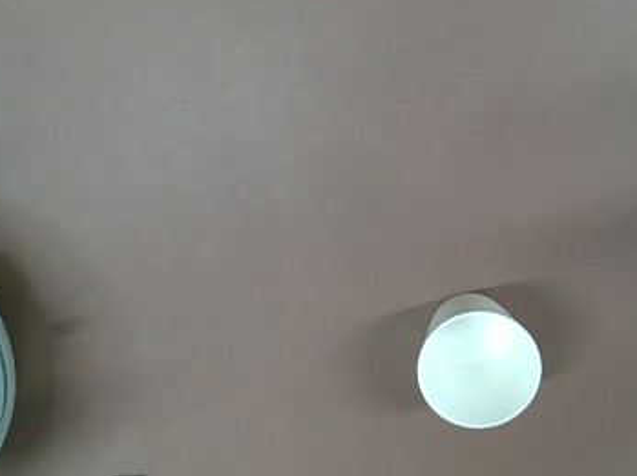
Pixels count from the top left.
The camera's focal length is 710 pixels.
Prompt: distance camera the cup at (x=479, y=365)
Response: 437 mm or so.

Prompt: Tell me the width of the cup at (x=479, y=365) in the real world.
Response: It's about 79 mm across.

